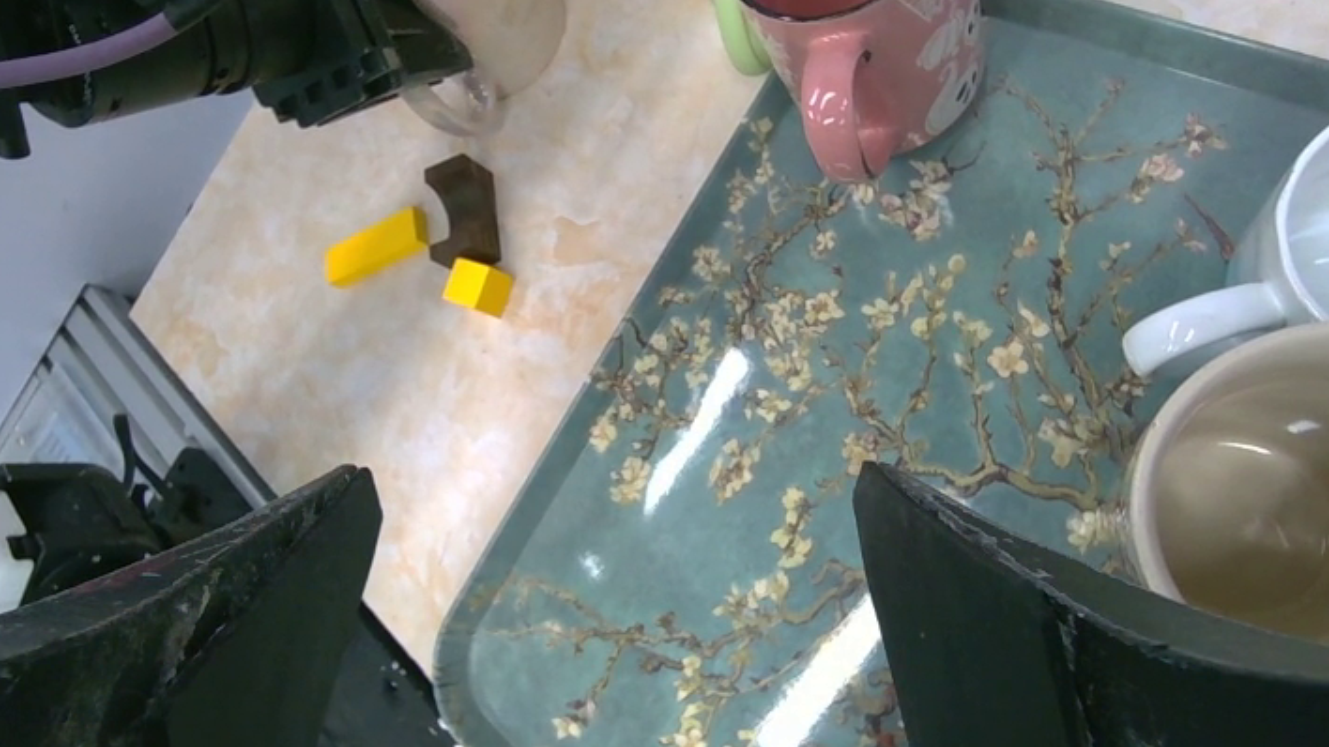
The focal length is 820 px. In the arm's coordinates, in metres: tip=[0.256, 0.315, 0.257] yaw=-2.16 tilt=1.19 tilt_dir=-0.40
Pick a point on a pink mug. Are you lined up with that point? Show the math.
Pink mug: at (843, 27)
Where the gripper would land if it went straight down: (855, 553)
Gap right in the image ≈ 0.032 m
Gap up in the image ≈ 0.172 m
Image right, in the arm's axes = (cos(yaw), sin(yaw)) = (cos(-2.16), sin(-2.16)) = (-0.556, -0.831)
Image up, in the arm's axes = (-sin(yaw), cos(yaw)) = (0.831, -0.556)
Move = gap right · image right + gap up · image up = 0.032 · (-0.556, -0.831) + 0.172 · (0.831, -0.556) = (0.125, -0.122) m
Goal = tip + move = (0.256, 0.315) + (0.125, -0.122) = (0.381, 0.193) m
Length of the move = √(0.125² + (-0.122)²) = 0.175 m
Lined up (within 0.02 m)? 0.175 ≥ 0.02, so no
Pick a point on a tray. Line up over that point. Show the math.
Tray: at (886, 318)
Where the gripper would land if it went straight down: (855, 553)
Gap right in the image ≈ 0.023 m
Gap up in the image ≈ 0.103 m
Image right, in the arm's axes = (cos(yaw), sin(yaw)) = (cos(-2.16), sin(-2.16)) = (-0.556, -0.831)
Image up, in the arm's axes = (-sin(yaw), cos(yaw)) = (0.831, -0.556)
Move = gap right · image right + gap up · image up = 0.023 · (-0.556, -0.831) + 0.103 · (0.831, -0.556) = (0.073, -0.076) m
Goal = tip + move = (0.256, 0.315) + (0.073, -0.076) = (0.329, 0.239) m
Length of the move = √(0.073² + (-0.076)²) = 0.105 m
Lined up before the move (within 0.02 m)? 0.105 ≥ 0.02, so no
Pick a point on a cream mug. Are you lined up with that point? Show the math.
Cream mug: at (1281, 472)
Where the gripper would land if it went straight down: (855, 553)
Gap right in the image ≈ 0.156 m
Gap up in the image ≈ 0.024 m
Image right, in the arm's axes = (cos(yaw), sin(yaw)) = (cos(-2.16), sin(-2.16)) = (-0.556, -0.831)
Image up, in the arm's axes = (-sin(yaw), cos(yaw)) = (0.831, -0.556)
Move = gap right · image right + gap up · image up = 0.156 · (-0.556, -0.831) + 0.024 · (0.831, -0.556) = (-0.067, -0.143) m
Goal = tip + move = (0.256, 0.315) + (-0.067, -0.143) = (0.189, 0.172) m
Length of the move = √((-0.067)² + (-0.143)²) = 0.158 m
Lined up (within 0.02 m)? 0.158 ≥ 0.02, so no
